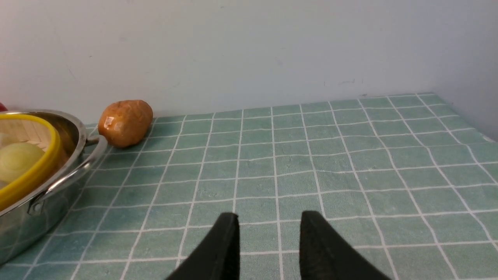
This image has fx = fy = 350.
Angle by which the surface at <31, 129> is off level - 83 deg
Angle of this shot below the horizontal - 30 deg
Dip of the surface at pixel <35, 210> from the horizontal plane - 66 deg
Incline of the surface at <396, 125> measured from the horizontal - 0 deg
